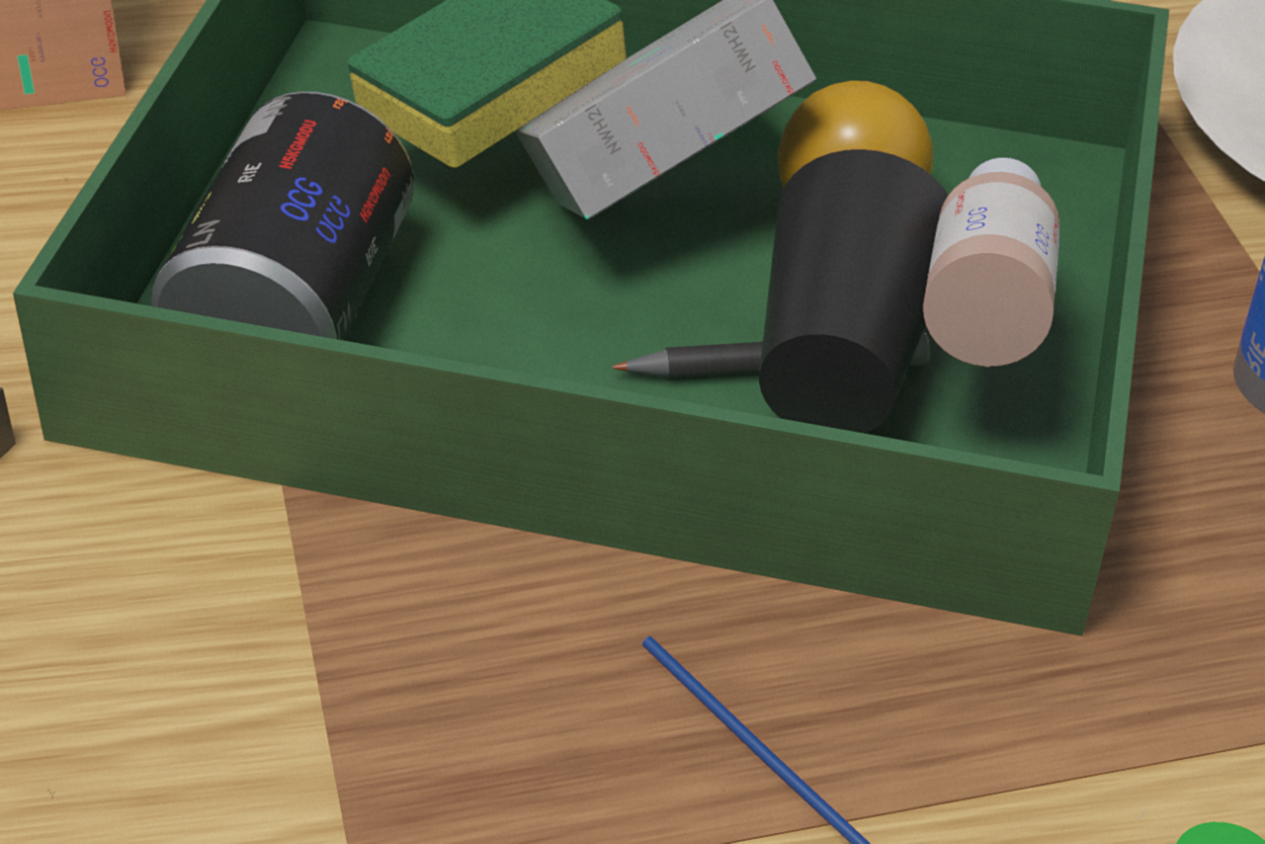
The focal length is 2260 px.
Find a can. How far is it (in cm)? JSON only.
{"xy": [294, 219], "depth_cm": 85.7}
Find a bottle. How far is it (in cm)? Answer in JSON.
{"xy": [993, 266], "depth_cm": 81.0}
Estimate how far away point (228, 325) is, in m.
0.812
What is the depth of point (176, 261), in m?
0.849
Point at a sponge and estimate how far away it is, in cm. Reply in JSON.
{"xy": [483, 69], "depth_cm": 93.2}
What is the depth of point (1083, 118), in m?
1.016
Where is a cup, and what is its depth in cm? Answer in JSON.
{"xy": [847, 288], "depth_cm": 84.2}
